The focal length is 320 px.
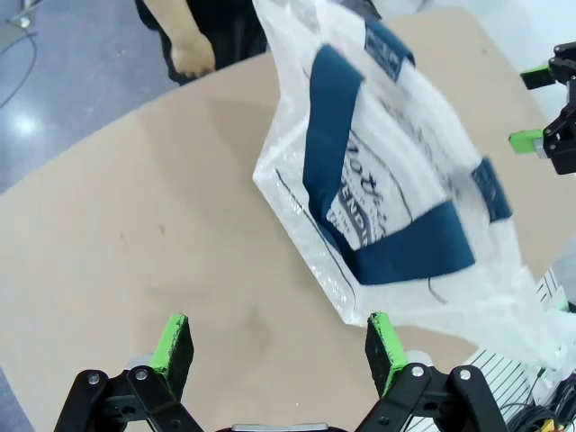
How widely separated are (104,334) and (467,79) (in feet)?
2.613

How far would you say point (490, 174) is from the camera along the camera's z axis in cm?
17.2

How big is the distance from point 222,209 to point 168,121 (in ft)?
0.550

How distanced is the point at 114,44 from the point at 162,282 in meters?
1.758

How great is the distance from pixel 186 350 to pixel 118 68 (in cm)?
184.3

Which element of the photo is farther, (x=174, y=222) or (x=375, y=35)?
(x=174, y=222)

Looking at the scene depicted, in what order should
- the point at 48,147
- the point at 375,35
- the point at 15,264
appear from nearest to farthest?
the point at 375,35 < the point at 15,264 < the point at 48,147

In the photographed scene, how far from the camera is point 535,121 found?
577 mm

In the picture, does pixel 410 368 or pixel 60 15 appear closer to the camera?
pixel 410 368

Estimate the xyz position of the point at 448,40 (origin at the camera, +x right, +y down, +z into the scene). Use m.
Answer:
(0.341, -0.428, 0.574)

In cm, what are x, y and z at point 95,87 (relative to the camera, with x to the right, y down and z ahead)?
(-105.8, -77.8, 138.6)

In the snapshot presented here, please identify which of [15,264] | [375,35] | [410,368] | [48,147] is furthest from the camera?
[48,147]

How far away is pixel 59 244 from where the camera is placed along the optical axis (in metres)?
0.401

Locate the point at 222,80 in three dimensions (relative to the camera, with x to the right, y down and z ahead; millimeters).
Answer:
(-117, -249, 481)

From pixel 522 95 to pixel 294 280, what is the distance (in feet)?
2.225

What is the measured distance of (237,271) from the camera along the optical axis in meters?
0.433

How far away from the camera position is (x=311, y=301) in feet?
1.439

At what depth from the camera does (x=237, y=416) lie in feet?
1.297

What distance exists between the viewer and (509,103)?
1.867 feet

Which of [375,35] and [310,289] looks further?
[310,289]

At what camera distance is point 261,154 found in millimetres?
445

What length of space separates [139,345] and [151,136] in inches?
12.08

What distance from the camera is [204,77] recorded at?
1.571 ft
